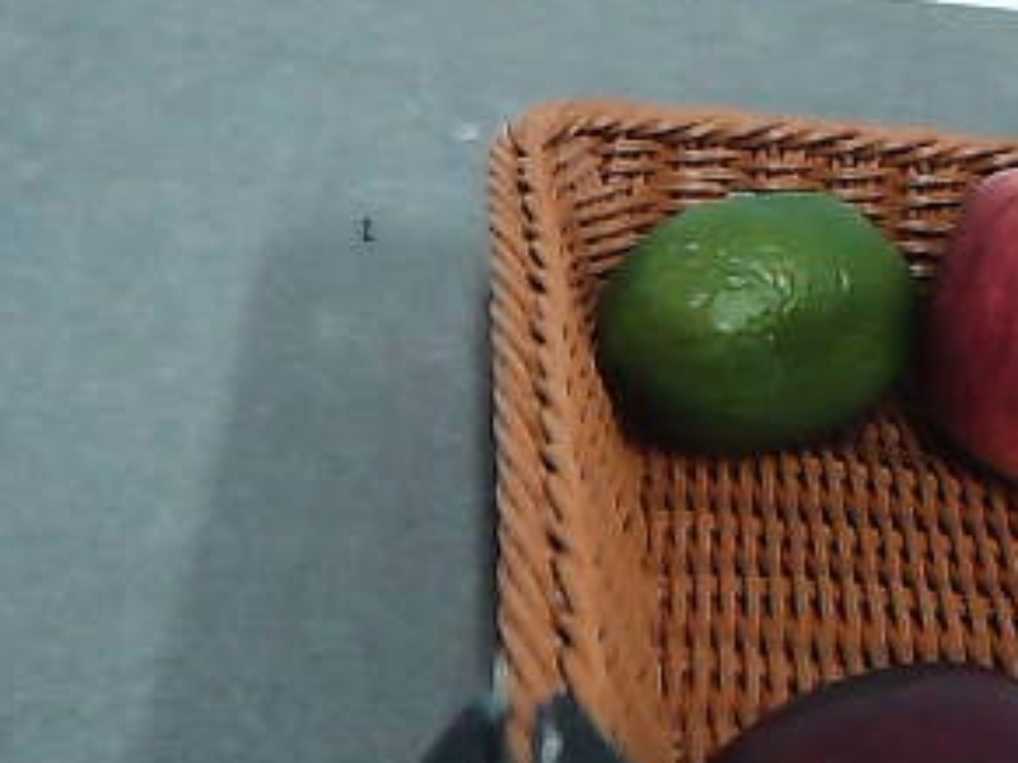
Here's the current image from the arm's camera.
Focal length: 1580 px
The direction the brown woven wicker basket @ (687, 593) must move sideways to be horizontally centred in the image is left.
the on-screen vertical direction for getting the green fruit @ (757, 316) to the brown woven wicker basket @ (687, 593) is down
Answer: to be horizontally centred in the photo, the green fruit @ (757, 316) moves left.
